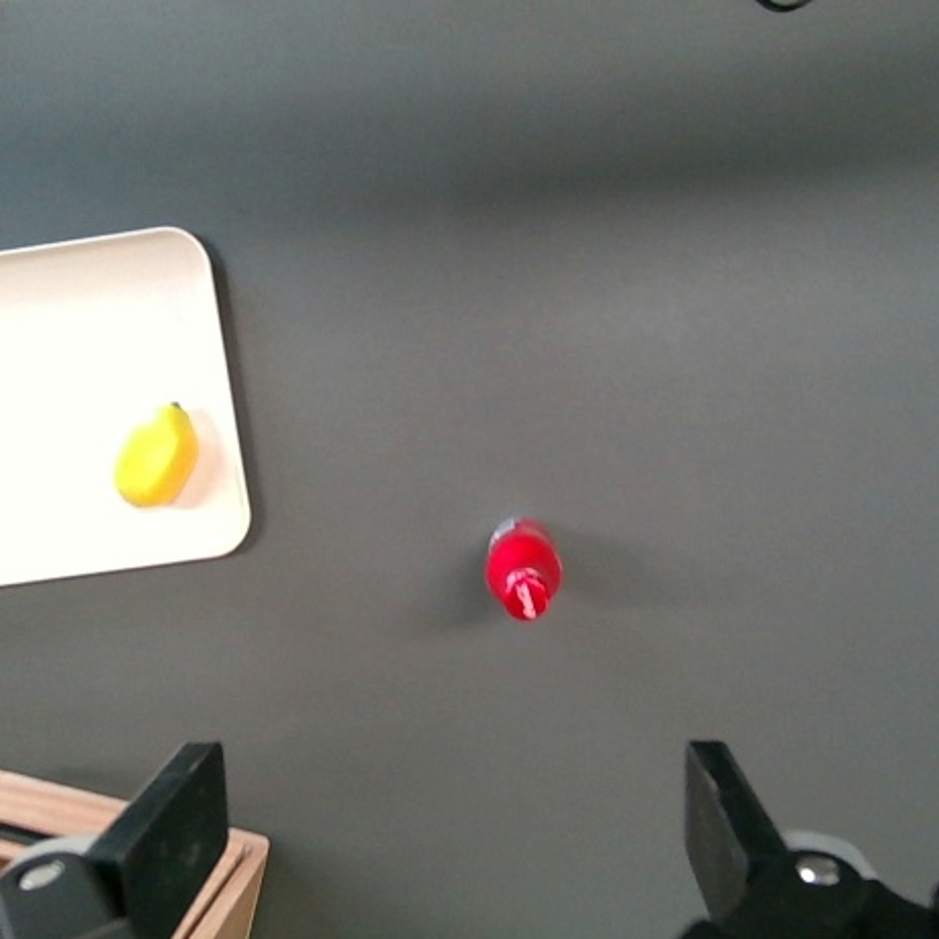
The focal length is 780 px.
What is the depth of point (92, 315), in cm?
63.3
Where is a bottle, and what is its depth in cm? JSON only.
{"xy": [524, 572], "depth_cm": 52.9}
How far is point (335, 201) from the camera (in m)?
0.629
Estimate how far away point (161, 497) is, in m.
0.614
